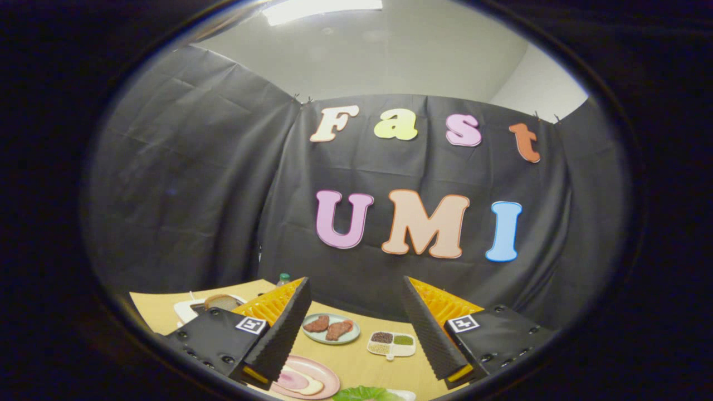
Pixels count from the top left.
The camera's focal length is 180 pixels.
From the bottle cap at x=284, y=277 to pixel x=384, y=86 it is 2228mm.
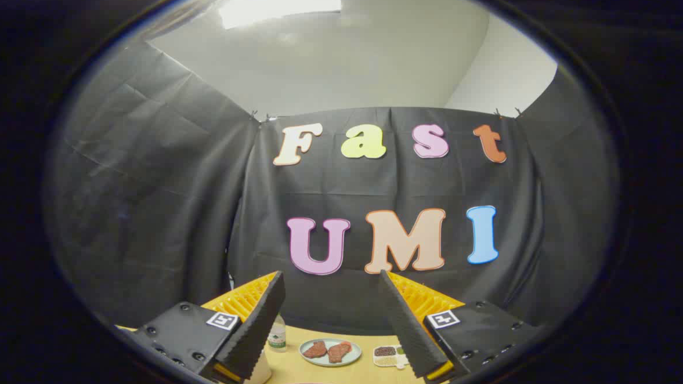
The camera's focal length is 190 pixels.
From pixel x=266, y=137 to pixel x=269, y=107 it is 1452mm.
